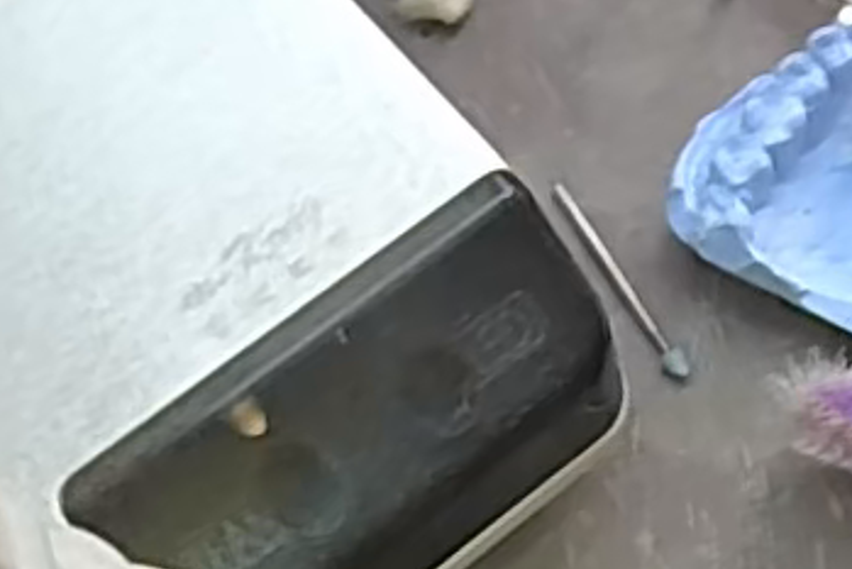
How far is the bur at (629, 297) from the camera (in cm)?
25.2
